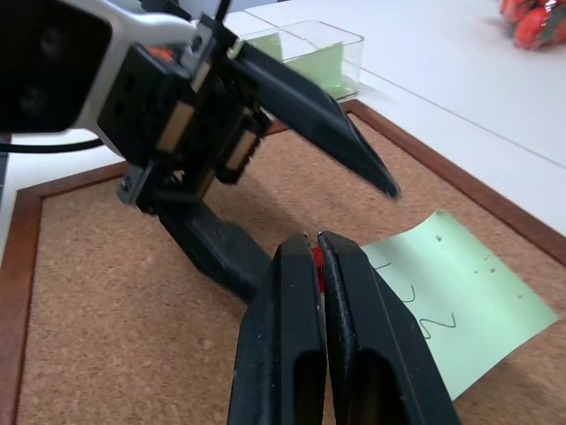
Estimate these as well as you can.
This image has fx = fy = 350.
Report the depth value at the spot at (541, 186). Reply in plain English.

Approximately 23.8 centimetres.

I'm trying to figure out if the spot at (176, 316) or the spot at (309, 92) is closer to the camera. Which? Reply in plain English.

The spot at (309, 92) is closer.

I'd like to know how much farther the spot at (117, 218) is than the spot at (156, 265) from where the camera is. Reply in plain English.

I'd say 3.7 centimetres.

The spot at (462, 104) vs the spot at (551, 195): how much deeper into the scene is the first? Reply in plain English.

by 10.2 centimetres

